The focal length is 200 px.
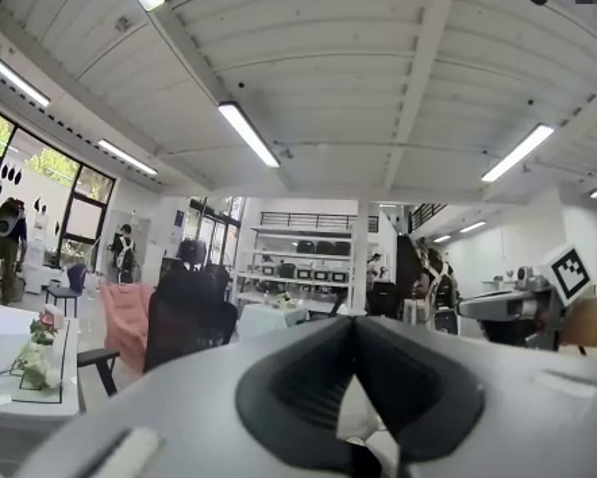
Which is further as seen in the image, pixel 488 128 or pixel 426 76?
pixel 488 128

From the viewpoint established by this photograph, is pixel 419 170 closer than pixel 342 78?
No

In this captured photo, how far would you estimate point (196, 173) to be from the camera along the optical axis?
402.6 centimetres

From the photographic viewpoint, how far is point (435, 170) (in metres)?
2.640

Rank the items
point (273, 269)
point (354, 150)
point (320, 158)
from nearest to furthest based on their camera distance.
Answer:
point (354, 150) → point (320, 158) → point (273, 269)

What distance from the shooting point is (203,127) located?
254.9 cm

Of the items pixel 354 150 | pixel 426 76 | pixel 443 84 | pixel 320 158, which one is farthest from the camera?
pixel 320 158

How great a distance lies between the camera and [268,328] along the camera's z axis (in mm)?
2507

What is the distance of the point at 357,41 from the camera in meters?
1.093

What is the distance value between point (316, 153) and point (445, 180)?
2316 mm

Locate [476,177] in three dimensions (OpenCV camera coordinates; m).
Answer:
(2.970, -1.014, 2.509)

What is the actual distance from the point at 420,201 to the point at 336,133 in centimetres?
221.7

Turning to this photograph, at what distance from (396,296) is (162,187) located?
586.4 centimetres

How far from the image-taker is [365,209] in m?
3.638

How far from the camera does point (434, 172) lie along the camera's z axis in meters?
2.693

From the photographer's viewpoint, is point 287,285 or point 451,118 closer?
point 451,118

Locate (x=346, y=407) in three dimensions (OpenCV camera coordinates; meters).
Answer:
(0.160, 0.698, 0.704)

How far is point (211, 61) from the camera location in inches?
58.19

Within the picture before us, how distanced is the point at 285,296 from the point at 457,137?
10.421 ft

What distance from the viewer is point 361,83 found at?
1.488m

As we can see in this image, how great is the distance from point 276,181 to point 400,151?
2.519 metres

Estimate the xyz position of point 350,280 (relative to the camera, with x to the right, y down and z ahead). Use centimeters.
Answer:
(77.1, 63.9, 300.3)

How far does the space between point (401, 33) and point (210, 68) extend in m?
1.724
